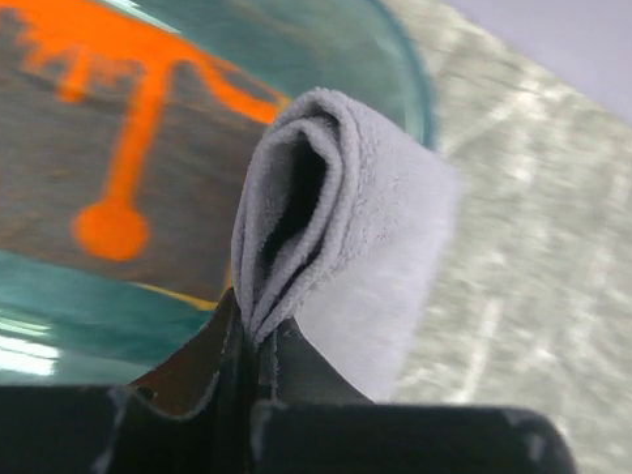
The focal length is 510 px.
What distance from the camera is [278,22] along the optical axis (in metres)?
0.301

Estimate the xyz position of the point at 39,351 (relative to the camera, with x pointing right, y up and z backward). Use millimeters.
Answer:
(-154, -64, -273)

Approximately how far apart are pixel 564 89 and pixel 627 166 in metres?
0.093

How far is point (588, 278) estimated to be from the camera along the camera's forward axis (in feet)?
1.409

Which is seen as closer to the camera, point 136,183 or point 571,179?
point 136,183

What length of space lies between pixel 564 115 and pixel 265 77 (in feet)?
0.771

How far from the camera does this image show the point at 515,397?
1.371 feet

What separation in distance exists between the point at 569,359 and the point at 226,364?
421mm

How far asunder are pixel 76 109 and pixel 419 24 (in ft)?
0.722

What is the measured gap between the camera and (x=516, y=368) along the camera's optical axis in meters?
0.414

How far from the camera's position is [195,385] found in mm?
79

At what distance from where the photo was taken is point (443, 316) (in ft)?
1.240

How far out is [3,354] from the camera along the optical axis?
266 mm

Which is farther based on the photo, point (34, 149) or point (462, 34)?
point (462, 34)

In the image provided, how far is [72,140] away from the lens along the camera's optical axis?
9.80 inches

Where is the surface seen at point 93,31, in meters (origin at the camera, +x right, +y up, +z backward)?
(-0.112, 0.104, -0.250)

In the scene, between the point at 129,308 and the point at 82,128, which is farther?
the point at 129,308

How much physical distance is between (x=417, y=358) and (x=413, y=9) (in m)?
0.238

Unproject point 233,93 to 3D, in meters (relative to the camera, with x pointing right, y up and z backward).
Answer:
(-0.045, 0.077, -0.272)

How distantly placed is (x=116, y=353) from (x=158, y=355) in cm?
2.4

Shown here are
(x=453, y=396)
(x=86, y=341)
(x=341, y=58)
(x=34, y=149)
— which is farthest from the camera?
(x=453, y=396)

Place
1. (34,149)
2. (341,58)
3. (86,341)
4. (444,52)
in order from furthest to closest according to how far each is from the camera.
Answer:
(444,52)
(341,58)
(86,341)
(34,149)

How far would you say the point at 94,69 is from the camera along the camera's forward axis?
0.820ft
